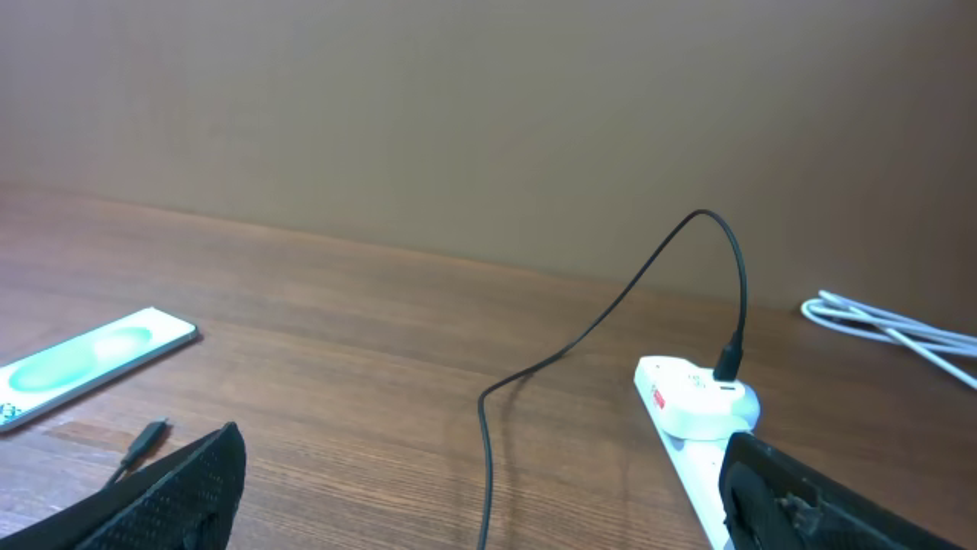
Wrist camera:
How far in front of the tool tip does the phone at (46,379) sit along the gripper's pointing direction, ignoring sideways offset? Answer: 21.3 centimetres
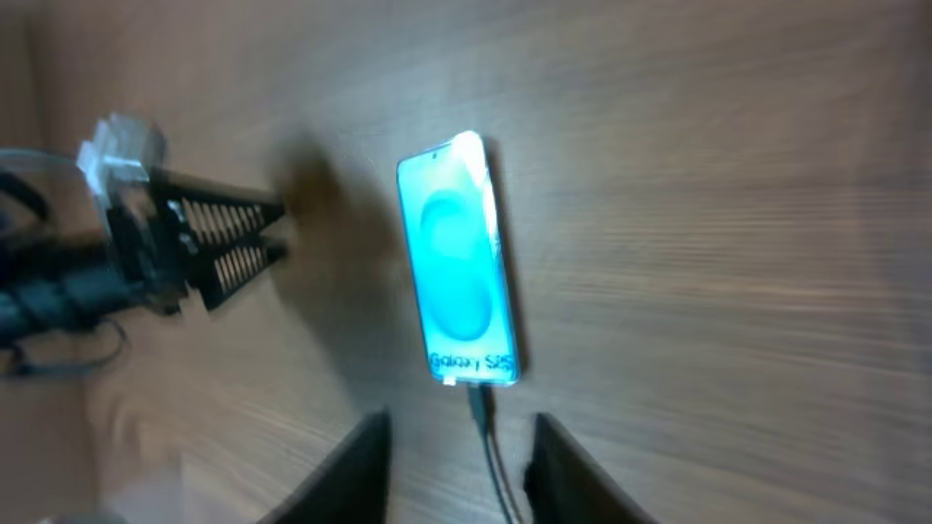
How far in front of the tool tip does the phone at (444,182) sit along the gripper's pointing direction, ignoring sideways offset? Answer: 21.4 centimetres
